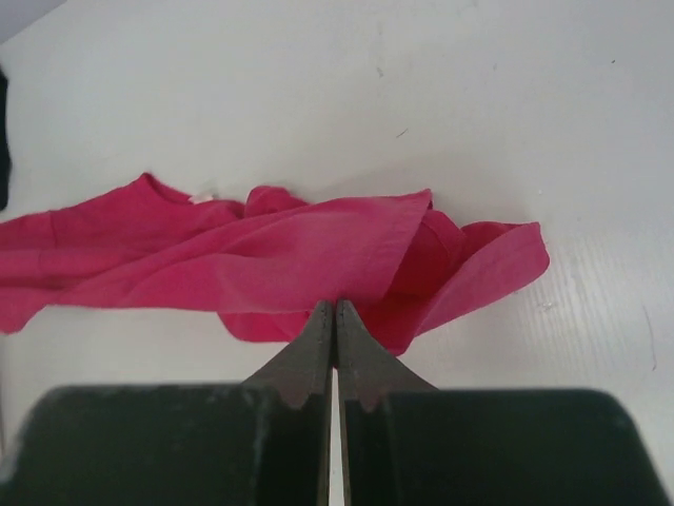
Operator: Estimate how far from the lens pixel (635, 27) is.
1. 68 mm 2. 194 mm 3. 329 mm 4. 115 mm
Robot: 3. 329 mm
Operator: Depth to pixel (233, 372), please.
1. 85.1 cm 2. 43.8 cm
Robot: 2. 43.8 cm
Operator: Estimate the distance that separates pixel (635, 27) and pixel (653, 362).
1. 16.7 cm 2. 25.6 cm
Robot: 2. 25.6 cm
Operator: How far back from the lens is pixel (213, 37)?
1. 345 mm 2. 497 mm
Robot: 2. 497 mm
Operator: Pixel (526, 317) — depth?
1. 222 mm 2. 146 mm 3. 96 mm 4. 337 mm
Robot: 4. 337 mm
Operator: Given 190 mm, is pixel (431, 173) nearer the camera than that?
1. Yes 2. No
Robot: 2. No
